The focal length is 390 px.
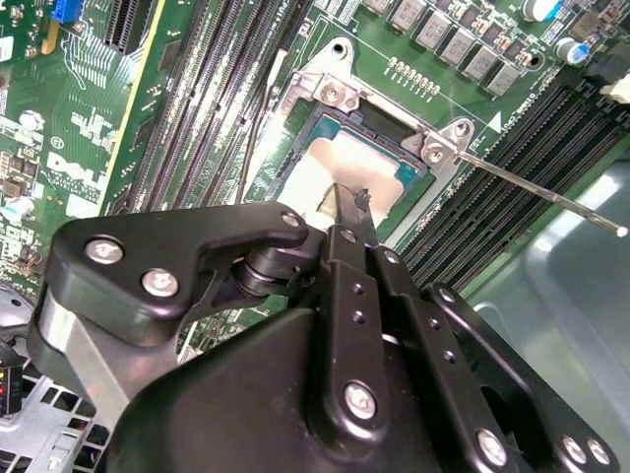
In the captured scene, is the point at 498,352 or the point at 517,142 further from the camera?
the point at 517,142

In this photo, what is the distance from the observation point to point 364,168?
153mm

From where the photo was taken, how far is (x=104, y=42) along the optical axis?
0.128m

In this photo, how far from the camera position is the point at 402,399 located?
0.076 meters

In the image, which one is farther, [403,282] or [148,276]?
[403,282]

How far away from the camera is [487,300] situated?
0.190m

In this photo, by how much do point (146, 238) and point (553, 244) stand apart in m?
0.169

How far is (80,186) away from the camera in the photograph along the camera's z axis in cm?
17.1

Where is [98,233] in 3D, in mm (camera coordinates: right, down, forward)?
(-40, 0, 72)

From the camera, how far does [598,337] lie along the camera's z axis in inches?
5.37

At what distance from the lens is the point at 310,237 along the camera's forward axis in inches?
4.68

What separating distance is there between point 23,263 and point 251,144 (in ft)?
0.458

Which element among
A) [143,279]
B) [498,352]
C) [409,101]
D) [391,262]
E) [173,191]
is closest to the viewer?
[143,279]

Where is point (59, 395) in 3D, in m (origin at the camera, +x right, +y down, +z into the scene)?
(-0.159, 0.101, 0.240)

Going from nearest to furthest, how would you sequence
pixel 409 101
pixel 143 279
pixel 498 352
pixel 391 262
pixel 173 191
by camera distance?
pixel 143 279 < pixel 498 352 < pixel 391 262 < pixel 409 101 < pixel 173 191

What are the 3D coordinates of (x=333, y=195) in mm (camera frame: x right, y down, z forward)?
(8, -15, 155)

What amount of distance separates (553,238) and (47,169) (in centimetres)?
22.4

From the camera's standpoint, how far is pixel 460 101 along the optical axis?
145mm

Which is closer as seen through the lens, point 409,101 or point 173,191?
point 409,101

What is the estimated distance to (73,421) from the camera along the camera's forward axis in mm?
234

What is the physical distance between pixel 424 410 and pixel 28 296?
221 millimetres

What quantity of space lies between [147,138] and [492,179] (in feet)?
0.460

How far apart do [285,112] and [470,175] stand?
0.263 ft
